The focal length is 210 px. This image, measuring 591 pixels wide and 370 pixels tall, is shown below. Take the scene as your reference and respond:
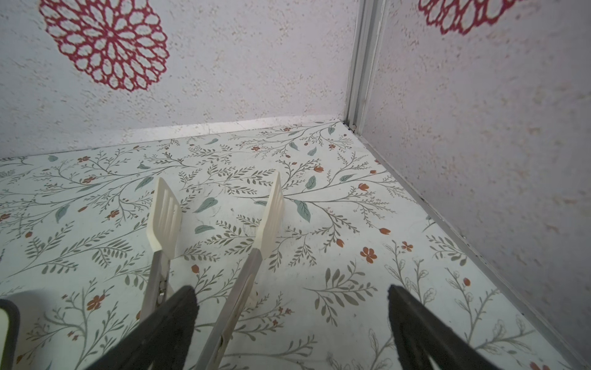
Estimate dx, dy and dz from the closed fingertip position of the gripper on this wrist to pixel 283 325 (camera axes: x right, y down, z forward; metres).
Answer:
(-0.007, 0.062, 0.077)

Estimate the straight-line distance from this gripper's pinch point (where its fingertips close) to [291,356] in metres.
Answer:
0.097

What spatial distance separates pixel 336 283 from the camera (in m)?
0.195

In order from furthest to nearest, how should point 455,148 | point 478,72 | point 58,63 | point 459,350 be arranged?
point 58,63 → point 455,148 → point 478,72 → point 459,350

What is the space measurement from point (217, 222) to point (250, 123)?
0.278 meters

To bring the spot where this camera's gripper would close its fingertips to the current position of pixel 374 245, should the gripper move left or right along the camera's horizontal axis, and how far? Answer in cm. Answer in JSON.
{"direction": "right", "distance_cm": 8.8}

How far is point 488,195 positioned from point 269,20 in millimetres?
420

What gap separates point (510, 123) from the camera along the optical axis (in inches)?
8.76

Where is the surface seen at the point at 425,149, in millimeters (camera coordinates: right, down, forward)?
(210, -45, 328)

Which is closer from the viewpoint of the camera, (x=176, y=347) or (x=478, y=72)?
(x=176, y=347)

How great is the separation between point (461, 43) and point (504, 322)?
288 mm

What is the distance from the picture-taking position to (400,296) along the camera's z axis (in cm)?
8.6

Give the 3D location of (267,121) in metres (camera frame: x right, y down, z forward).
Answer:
(-0.059, -0.127, 0.474)

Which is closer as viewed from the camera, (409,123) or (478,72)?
(478,72)

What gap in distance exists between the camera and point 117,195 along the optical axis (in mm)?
292

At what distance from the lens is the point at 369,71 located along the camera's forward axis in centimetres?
42.9

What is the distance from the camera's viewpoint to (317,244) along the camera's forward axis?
0.227m

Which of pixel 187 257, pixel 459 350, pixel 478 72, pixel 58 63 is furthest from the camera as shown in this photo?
pixel 58 63

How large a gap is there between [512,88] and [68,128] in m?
0.695

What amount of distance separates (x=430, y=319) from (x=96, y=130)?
1.897 ft

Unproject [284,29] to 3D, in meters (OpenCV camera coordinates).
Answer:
(-0.017, -0.265, 0.387)

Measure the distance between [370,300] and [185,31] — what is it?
0.461 metres

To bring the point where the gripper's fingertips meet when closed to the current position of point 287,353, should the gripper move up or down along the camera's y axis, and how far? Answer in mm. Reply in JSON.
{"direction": "down", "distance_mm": 74}

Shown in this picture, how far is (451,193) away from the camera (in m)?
0.293

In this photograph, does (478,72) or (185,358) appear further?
(478,72)

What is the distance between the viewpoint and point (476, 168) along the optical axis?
259mm

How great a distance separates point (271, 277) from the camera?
0.202 metres
